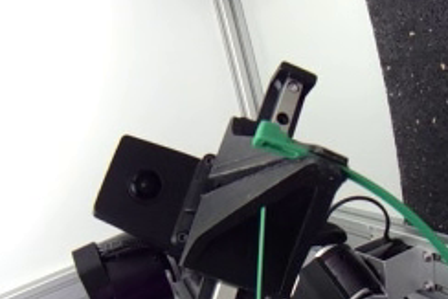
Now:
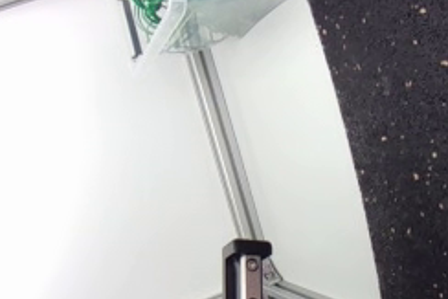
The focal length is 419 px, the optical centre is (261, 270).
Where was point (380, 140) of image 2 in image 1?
[408, 35]
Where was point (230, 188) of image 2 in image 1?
[245, 102]
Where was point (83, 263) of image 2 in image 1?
[94, 170]
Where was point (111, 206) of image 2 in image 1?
[125, 114]
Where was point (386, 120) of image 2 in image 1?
[414, 16]
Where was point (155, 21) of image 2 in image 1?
out of view
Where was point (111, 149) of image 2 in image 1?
[128, 59]
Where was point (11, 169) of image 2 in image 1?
[27, 75]
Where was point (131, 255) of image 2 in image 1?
hidden
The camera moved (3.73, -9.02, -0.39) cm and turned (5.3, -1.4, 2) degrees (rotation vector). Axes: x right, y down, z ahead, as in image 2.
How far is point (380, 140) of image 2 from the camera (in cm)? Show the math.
Match in image 1: (408, 35)
Lens distortion: too large to triangulate
Depth by eye ~ 40.3 cm
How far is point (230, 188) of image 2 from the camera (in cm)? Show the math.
Match in image 1: (245, 102)
Lens distortion: too large to triangulate
Depth by eye ~ 78.1 cm
